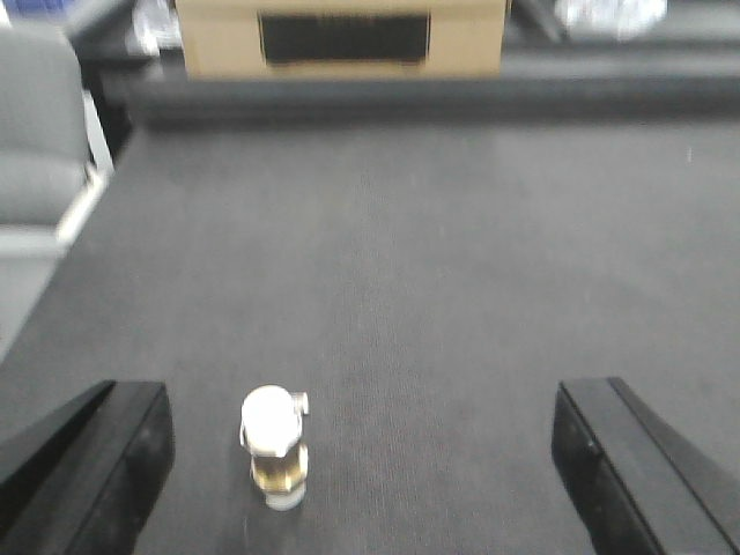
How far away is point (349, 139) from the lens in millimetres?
876

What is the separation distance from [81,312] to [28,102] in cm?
71.5

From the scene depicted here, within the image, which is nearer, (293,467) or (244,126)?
(293,467)

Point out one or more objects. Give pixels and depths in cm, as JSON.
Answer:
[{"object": "valve", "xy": [275, 446], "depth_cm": 36.7}]

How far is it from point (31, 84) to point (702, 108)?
3.894 ft

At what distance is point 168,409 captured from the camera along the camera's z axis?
5.08 inches

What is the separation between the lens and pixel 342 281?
24.20 inches

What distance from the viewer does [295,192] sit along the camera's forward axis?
756mm

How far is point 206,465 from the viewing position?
17.45 inches

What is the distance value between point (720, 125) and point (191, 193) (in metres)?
0.811

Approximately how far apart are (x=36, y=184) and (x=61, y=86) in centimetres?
20.4

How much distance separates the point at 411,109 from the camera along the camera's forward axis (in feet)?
2.975

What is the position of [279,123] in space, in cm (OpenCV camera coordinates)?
(-12.3, -20.6, 91.0)

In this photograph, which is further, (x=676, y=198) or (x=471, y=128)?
(x=471, y=128)

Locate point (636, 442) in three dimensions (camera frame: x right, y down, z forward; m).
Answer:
(0.044, 0.030, 0.091)

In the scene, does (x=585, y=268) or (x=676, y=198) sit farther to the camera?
(x=676, y=198)

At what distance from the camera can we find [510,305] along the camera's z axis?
58.4 centimetres

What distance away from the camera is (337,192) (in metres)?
0.755
